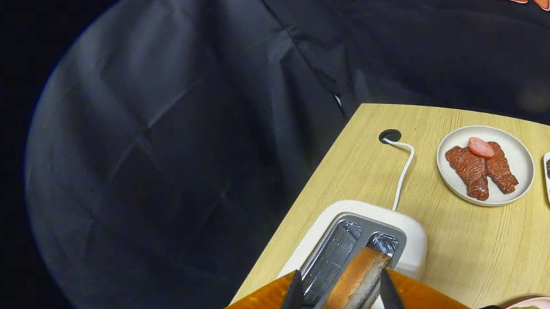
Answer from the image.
- what is distance of the white plate at 522,163 to the camera
Roughly is fine. Spell it out.
- twenty centimetres
- I'd like to know the distance between the wooden table at 492,249 and the white toaster at 413,239. Roughly is fine. Spell it out.
- twenty-one centimetres
- Work out how far the white toaster at 413,239 is from the camera's viewpoint. Roughly is fine. Spell it out.
- fifteen centimetres
- What's the distance to the point at 228,42 from the camera position? Roughly is fine. Spell it out.
- seventy-one centimetres
- I want to know how far the point at 460,171 is from the camera. Roughly is fine. Spell it out.
- twenty-nine centimetres
- Looking at this photo, what's the depth of the point at 319,70? Roughly is fine. Spell it out.
- eighty-one centimetres
- Estimate how far from the lens the point at 299,32 is. Roughly is fine. Spell it out.
- seventy-two centimetres
